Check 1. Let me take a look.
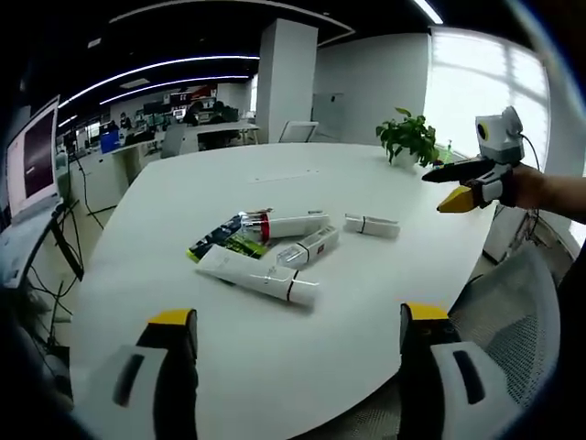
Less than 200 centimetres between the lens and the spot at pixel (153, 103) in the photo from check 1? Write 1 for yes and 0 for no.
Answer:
0
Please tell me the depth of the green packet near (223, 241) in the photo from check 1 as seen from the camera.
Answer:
About 33.2 centimetres
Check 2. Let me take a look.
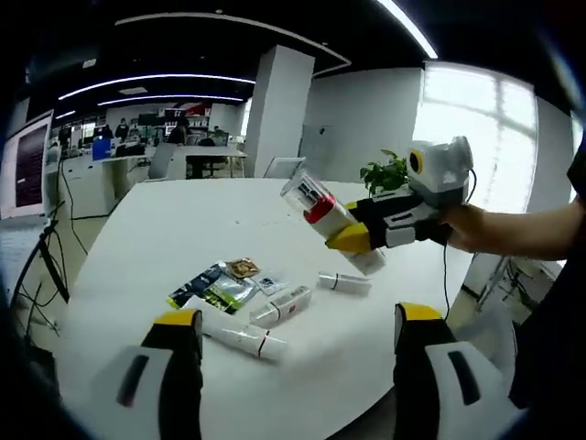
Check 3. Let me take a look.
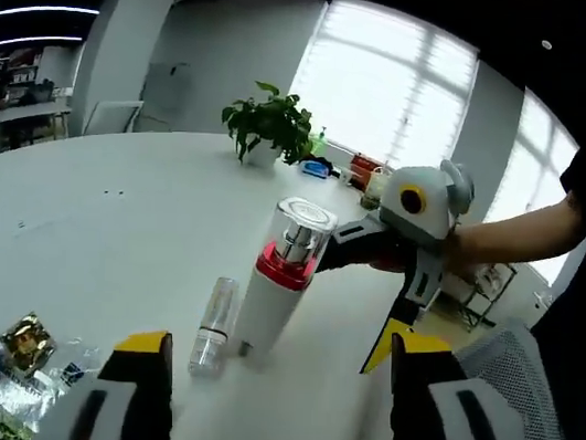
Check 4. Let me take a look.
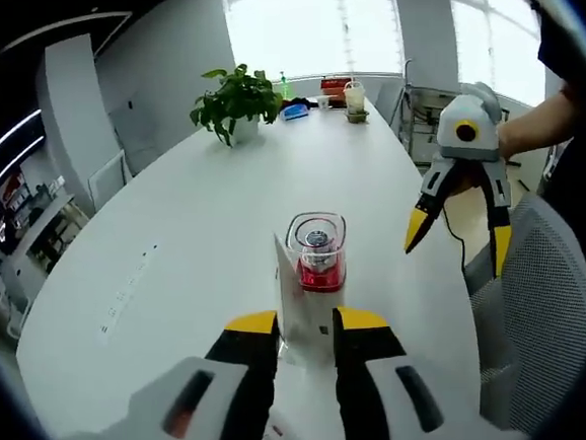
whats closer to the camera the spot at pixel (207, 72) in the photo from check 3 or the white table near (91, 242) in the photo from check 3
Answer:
The white table near (91, 242) in the photo from check 3
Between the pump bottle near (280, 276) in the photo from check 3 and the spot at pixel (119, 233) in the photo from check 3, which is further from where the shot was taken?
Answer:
The spot at pixel (119, 233) in the photo from check 3
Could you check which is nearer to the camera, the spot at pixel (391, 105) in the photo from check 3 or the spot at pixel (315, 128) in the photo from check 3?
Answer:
The spot at pixel (391, 105) in the photo from check 3
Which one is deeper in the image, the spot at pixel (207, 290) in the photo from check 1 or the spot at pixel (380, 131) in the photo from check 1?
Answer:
The spot at pixel (380, 131) in the photo from check 1
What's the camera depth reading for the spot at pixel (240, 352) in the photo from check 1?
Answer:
About 17.4 centimetres
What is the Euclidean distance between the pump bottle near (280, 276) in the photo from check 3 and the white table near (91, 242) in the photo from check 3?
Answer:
About 29.6 centimetres
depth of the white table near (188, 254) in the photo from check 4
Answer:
About 38.2 centimetres
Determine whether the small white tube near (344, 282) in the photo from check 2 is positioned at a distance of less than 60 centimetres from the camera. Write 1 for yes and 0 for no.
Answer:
1
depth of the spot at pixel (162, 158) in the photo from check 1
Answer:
About 165.0 centimetres
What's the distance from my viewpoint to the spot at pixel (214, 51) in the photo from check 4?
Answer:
About 172.2 centimetres
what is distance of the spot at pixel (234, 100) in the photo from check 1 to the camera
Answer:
About 520.3 centimetres
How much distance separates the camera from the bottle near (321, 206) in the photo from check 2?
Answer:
About 20.7 centimetres
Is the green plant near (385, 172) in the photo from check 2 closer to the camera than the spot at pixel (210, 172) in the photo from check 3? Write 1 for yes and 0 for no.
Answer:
0
